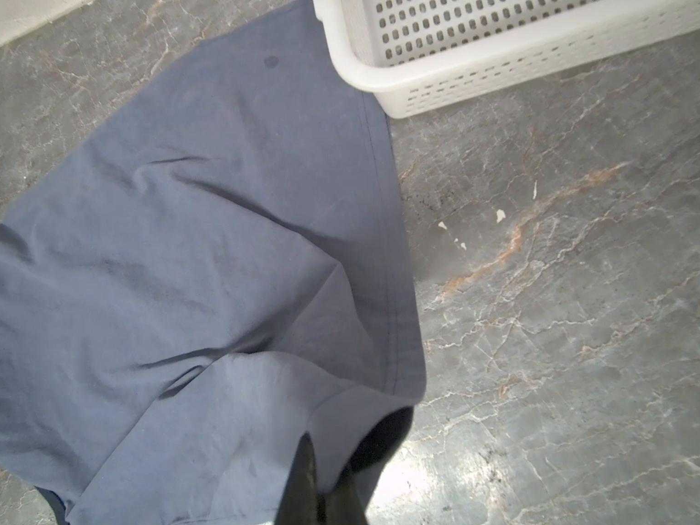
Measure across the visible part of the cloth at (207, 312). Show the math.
True size ≈ 47.2 cm
Edge pixels: (12, 471), (393, 161)
Apparent size = sqrt((393 - 12)^2 + (471 - 161)^2) = 491 px
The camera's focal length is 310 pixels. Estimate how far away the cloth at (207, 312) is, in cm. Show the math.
Depth = focal length * true size / apparent size = 310 * 47.2 / 491 = 29.8 cm
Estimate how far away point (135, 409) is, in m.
0.30
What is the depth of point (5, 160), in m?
0.40
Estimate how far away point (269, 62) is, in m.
0.31
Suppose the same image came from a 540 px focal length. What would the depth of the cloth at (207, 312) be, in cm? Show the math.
Depth = focal length * true size / apparent size = 540 * 47.2 / 491 = 51.9 cm
